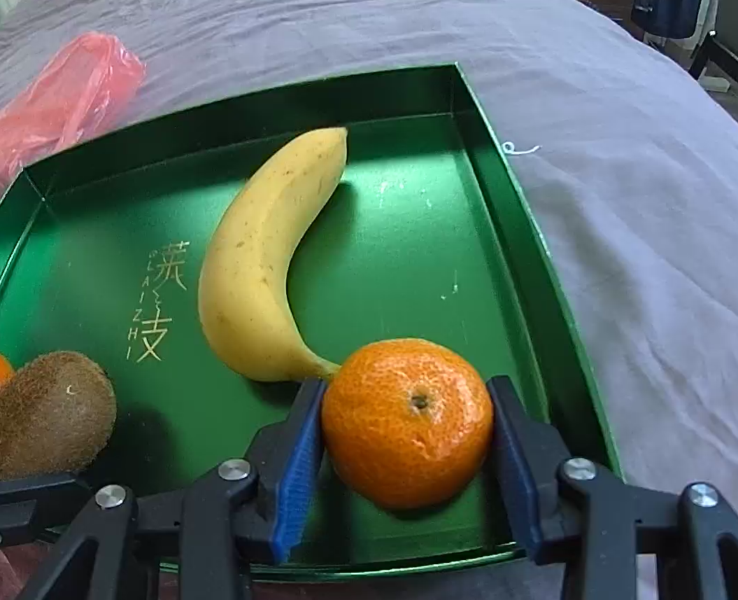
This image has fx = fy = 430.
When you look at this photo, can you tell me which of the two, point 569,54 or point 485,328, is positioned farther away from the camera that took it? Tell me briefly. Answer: In this photo, of point 569,54 and point 485,328, the more distant one is point 569,54.
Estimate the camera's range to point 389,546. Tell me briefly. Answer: Point 389,546 appears at a camera distance of 109 millimeters.
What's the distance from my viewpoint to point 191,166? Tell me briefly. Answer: Point 191,166 is at a depth of 224 millimeters.
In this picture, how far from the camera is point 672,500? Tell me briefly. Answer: From the viewpoint of this photo, point 672,500 is 65 millimeters away.
